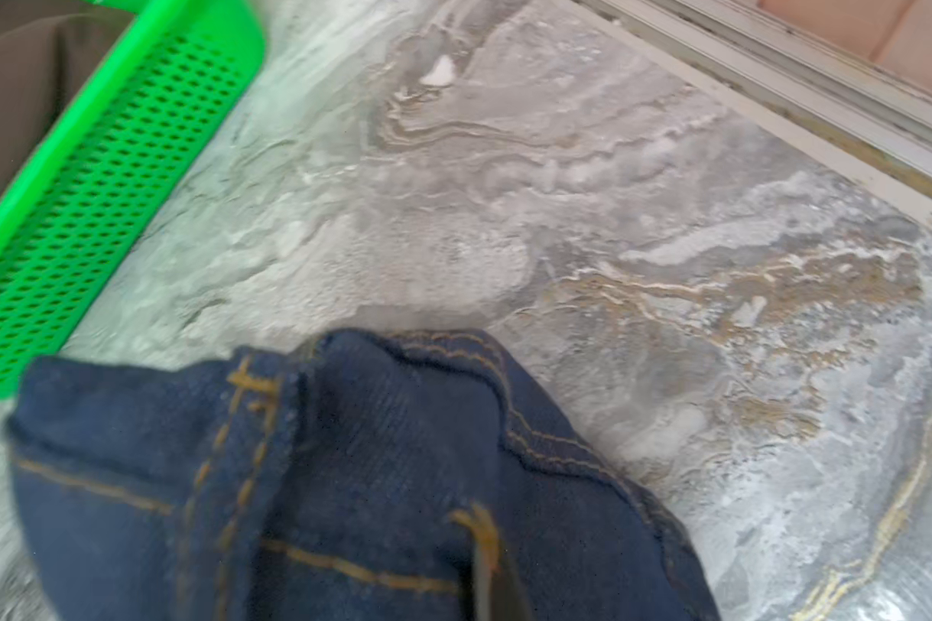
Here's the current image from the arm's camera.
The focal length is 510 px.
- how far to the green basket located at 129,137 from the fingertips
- 11.8 inches.
